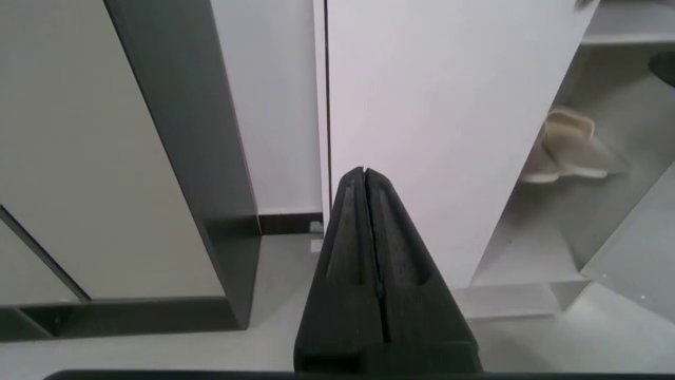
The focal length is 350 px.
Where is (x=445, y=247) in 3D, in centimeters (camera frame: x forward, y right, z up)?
(55.1, 17.4, -8.5)

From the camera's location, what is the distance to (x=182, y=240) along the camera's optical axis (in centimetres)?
51.6

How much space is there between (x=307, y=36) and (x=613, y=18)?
428mm

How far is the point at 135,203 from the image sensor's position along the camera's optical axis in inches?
18.20

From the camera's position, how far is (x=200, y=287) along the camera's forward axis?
1.970 feet

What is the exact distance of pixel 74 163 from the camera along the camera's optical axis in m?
0.414

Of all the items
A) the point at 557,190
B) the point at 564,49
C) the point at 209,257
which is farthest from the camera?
the point at 557,190

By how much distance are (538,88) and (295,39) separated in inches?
15.59

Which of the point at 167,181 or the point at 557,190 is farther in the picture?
the point at 557,190

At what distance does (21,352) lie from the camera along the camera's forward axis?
0.686m

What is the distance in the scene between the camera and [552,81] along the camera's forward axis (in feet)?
1.207

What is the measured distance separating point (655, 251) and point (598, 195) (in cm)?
11.9

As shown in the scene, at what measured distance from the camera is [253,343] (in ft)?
2.301

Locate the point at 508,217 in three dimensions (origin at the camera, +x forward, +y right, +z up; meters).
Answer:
(0.749, 0.375, -0.051)

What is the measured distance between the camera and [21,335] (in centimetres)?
68.8

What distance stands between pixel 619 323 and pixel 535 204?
0.307 m

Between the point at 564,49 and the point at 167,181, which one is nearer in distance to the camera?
the point at 564,49

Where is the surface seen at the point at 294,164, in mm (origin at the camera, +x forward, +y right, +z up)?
(771, -93, 67)

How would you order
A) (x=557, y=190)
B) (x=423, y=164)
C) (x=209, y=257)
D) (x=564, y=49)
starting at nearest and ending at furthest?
(x=564, y=49)
(x=423, y=164)
(x=209, y=257)
(x=557, y=190)

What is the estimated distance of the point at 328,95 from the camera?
0.371m

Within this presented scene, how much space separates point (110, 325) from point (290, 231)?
0.435 m

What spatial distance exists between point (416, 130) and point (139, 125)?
12.34 inches

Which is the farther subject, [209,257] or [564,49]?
[209,257]
